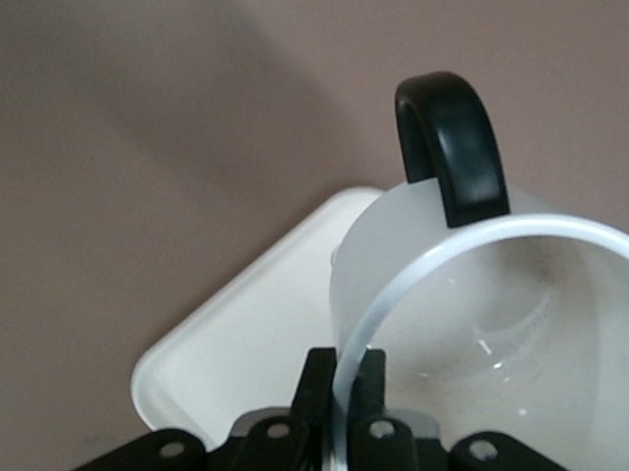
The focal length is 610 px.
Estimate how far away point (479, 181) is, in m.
0.140
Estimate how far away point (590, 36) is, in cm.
40.8
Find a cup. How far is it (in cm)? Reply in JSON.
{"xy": [567, 341], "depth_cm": 20.8}
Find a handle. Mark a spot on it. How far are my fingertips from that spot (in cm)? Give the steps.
Where the fingertips would meet: pixel (344, 406), depth ~ 16.4 cm
Handle: pixel (450, 149), depth ~ 14.1 cm
Forward = object depth - fingertip depth = 14.1 - 16.4 = -2.3 cm
Right of the fingertips ~ 2.6 cm
Down from the fingertips ~ -6.8 cm
Distance = sqrt(forward**2 + right**2 + down**2) = sqrt((-2.3)**2 + 2.6**2 + (-6.8)**2) = 7.6 cm
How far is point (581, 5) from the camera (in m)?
0.405
